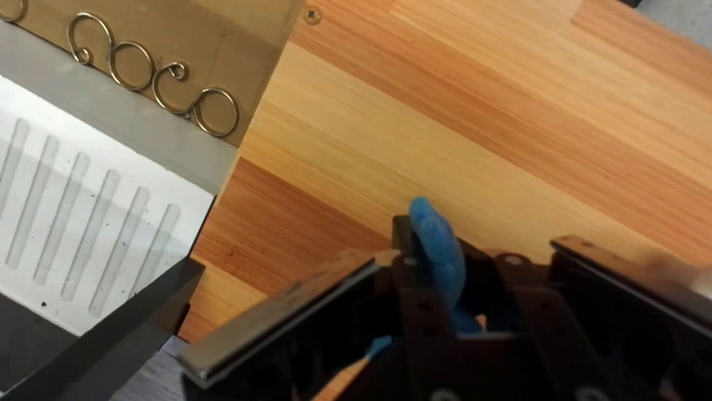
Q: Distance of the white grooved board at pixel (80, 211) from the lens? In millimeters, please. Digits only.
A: 254
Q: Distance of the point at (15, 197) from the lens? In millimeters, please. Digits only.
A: 258
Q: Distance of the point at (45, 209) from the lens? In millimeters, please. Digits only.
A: 257
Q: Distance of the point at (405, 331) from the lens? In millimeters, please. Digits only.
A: 88
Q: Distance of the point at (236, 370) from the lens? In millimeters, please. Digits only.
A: 83
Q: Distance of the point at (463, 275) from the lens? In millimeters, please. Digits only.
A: 122
